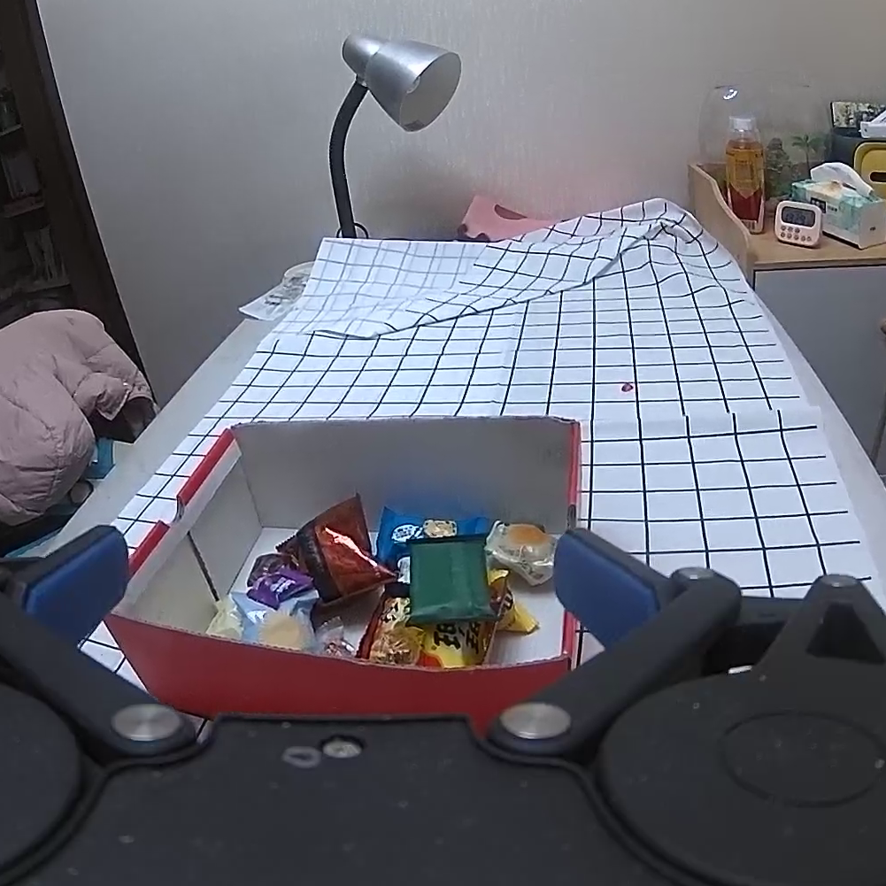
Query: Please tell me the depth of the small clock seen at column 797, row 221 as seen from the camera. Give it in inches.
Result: 31.7 inches
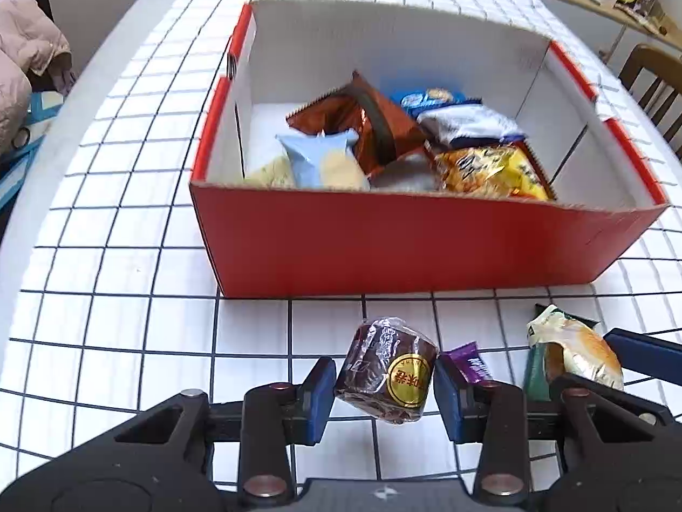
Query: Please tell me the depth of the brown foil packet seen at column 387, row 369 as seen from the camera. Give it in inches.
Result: 5.5 inches
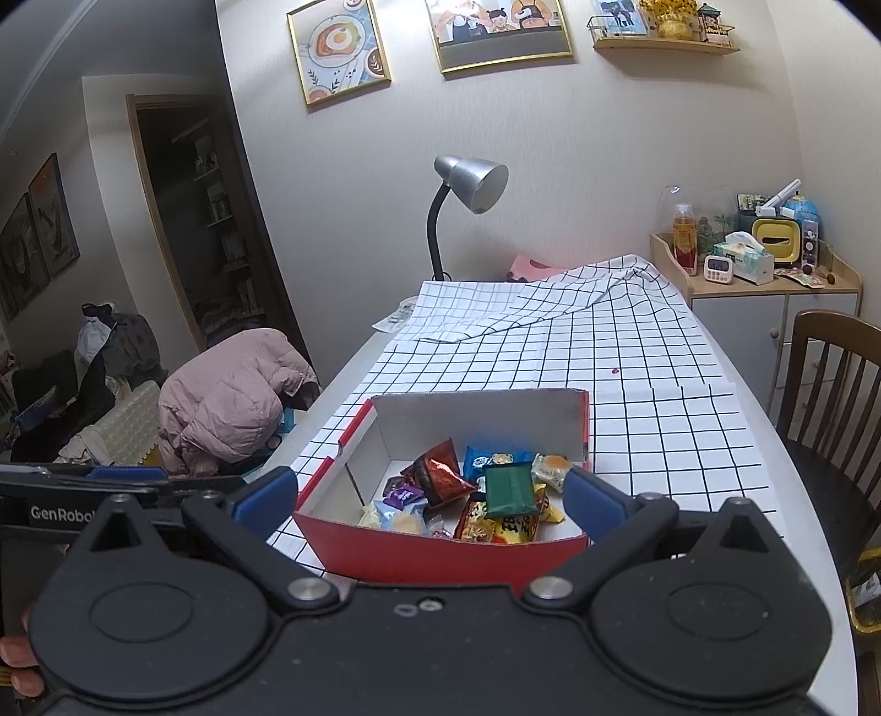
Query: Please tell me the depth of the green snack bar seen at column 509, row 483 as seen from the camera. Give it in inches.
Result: 15.5 inches
